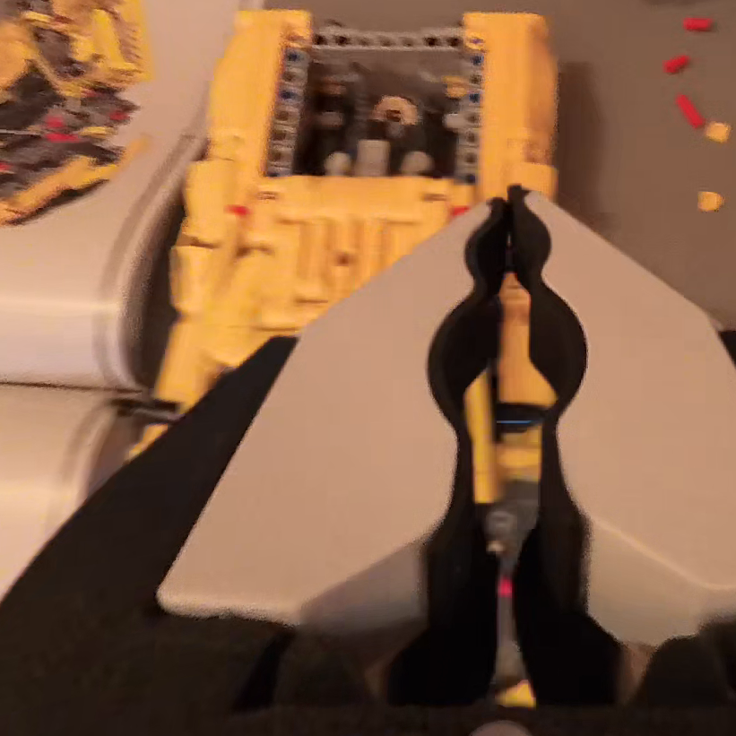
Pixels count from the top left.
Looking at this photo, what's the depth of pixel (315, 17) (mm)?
Roughly 310 mm.

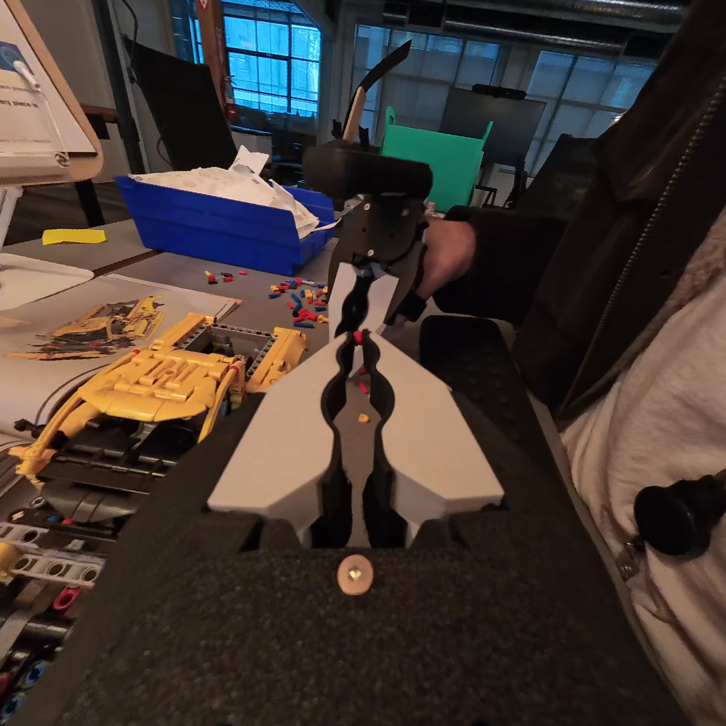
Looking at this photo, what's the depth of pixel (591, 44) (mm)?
Roughly 4458 mm.

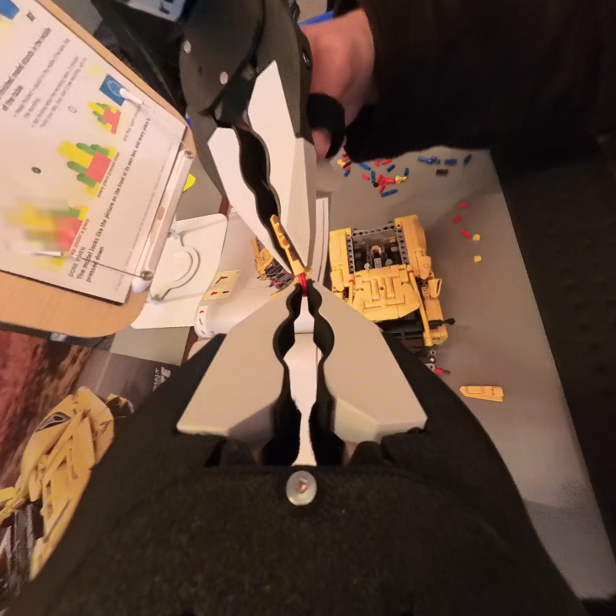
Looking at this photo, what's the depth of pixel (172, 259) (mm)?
Roughly 474 mm.

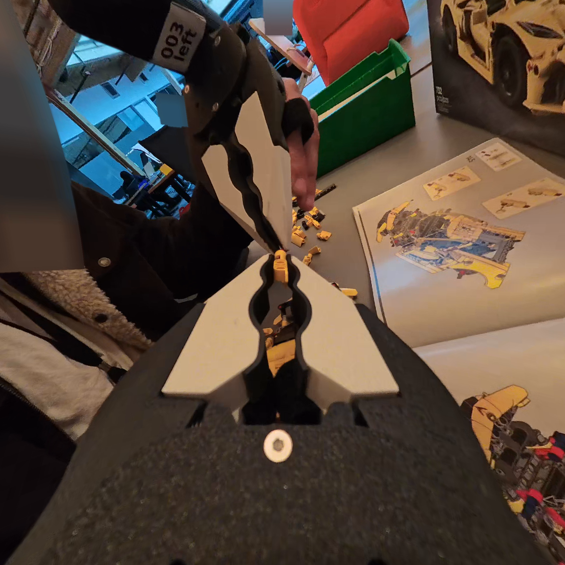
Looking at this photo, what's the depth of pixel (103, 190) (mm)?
Roughly 4923 mm.

